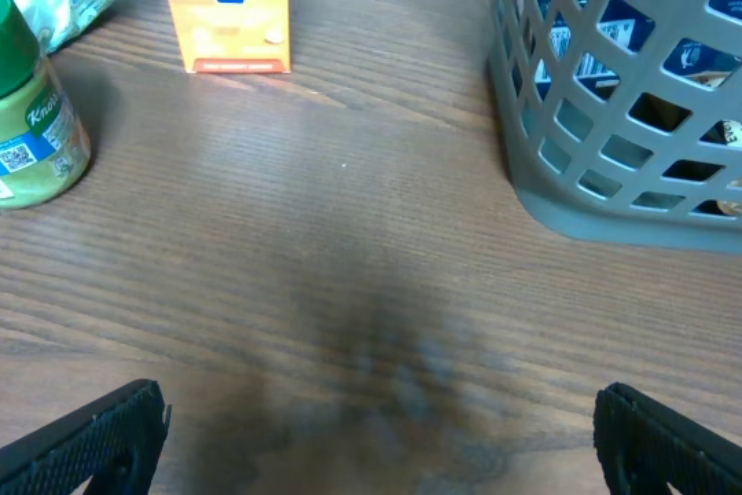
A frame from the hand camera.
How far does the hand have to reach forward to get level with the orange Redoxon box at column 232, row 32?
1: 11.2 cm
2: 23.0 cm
2: 23.0 cm
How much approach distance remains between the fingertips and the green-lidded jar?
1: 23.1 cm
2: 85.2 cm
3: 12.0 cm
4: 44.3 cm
3: 12.0 cm
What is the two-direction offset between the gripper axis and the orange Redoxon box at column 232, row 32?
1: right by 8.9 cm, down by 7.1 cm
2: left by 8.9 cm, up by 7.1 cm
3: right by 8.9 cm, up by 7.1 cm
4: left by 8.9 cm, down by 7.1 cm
2: left by 8.9 cm, up by 7.1 cm
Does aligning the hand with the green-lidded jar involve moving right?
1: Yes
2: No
2: No
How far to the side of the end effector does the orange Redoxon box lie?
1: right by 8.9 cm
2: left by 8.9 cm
2: left by 8.9 cm
